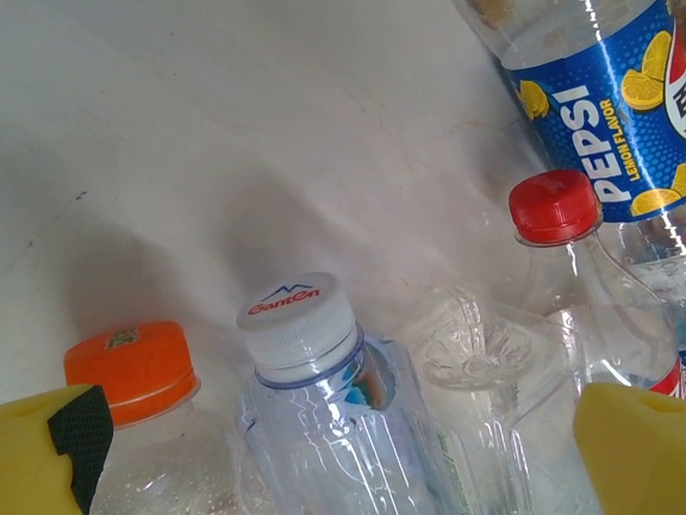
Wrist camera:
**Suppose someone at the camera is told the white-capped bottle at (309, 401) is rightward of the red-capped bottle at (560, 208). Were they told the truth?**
no

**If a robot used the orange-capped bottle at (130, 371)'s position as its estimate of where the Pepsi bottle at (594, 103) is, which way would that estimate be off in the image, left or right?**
left

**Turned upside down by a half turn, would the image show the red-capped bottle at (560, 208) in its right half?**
no

